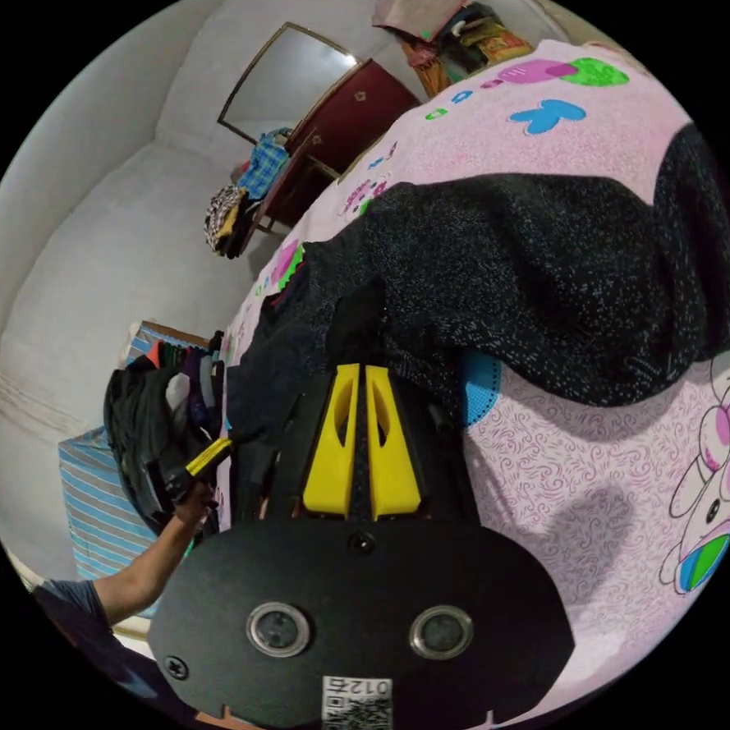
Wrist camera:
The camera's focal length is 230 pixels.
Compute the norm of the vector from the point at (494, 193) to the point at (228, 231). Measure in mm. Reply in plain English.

The estimated distance from the point at (228, 231) to the point at (494, 193) is 1889 millimetres.

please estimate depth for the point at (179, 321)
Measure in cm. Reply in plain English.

The camera is separated from the point at (179, 321) by 176.4 centimetres.

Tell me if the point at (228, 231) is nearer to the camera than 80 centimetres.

no

